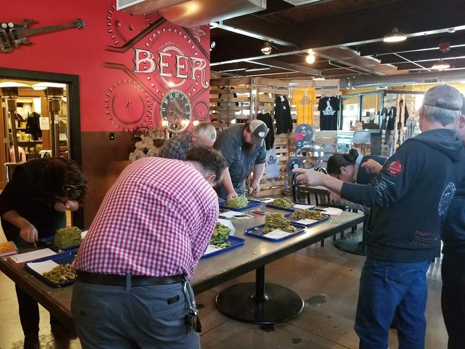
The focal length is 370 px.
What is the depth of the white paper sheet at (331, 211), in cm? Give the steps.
Endpoints: (322, 208), (342, 211)
True size ≈ 17.6 cm
Size in pixels = √((342 - 322)² + (211 - 208)²) = 20 px
Depth = focal length · true size / size in pixels = 370 · 17.6 / 20 = 325.6 cm
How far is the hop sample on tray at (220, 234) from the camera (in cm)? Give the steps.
Endpoints: (224, 224), (218, 246)
True size ≈ 14.7 cm
Size in pixels = √((224 - 218)² + (246 - 224)²) = 23 px
Depth = focal length · true size / size in pixels = 370 · 14.7 / 23 = 236.5 cm
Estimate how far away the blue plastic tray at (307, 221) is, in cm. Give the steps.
Endpoints: (284, 216), (329, 218)
True size ≈ 36.5 cm
Size in pixels = √((329 - 284)² + (218 - 216)²) = 45 px
Depth = focal length · true size / size in pixels = 370 · 36.5 / 45 = 300.1 cm
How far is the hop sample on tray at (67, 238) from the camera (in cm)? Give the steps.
Endpoints: (54, 237), (81, 237)
True size ≈ 17.4 cm
Size in pixels = 81 - 54 = 27 px
Depth = focal length · true size / size in pixels = 370 · 17.4 / 27 = 238.4 cm
